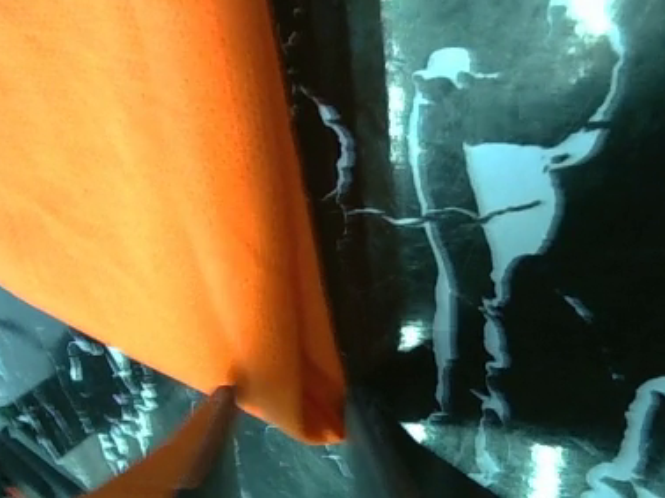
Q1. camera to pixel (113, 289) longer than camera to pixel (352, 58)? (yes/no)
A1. yes

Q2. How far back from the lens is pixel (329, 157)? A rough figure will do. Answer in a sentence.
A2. It's about 0.12 m away.

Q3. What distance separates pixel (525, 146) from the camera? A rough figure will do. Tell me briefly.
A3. Close to 0.09 m.

